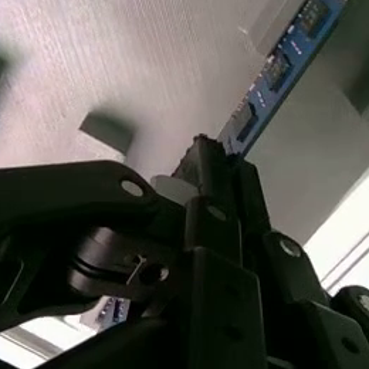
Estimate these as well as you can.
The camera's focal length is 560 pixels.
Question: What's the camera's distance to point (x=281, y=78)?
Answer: Looks like 6.0 inches.

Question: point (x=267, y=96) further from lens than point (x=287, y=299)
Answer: yes

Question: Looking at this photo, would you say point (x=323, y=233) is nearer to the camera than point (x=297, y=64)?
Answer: no

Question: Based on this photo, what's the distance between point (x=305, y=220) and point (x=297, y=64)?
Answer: Roughly 2.7 inches in a straight line.

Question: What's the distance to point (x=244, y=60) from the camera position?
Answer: 6.9 inches from the camera.

